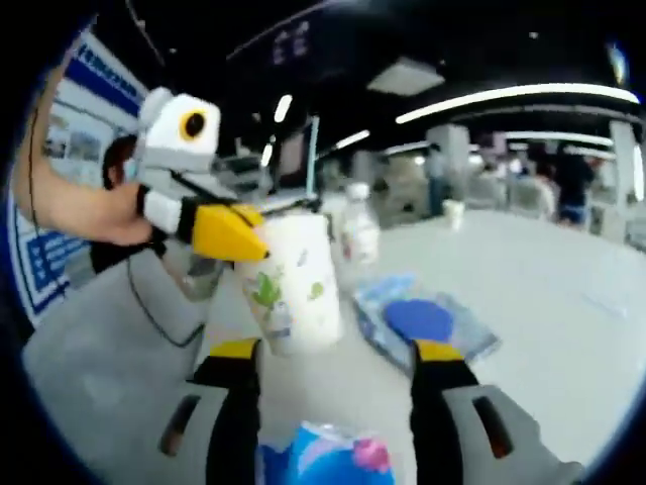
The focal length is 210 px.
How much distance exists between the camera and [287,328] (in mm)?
128

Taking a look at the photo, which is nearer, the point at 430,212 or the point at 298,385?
the point at 298,385

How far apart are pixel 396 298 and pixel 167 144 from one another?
0.33 m

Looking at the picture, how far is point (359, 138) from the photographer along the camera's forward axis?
14.821ft

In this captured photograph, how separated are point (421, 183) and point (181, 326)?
13.384 feet

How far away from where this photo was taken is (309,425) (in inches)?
4.40

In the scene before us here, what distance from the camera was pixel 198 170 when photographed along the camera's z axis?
0.17 meters

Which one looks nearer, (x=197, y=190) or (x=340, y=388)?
(x=197, y=190)

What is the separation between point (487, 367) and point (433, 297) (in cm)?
13.8

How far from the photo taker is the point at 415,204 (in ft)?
12.23

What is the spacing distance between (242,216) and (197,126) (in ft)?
0.35

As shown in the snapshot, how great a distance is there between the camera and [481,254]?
416mm

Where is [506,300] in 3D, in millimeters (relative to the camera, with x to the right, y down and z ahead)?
(269, 84, 244)

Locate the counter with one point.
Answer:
(565, 293)

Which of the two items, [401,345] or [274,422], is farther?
[401,345]

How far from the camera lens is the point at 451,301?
0.848 feet

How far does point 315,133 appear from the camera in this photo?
58.1 centimetres

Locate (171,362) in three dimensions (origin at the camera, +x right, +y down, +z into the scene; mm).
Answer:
(-219, 157, 195)
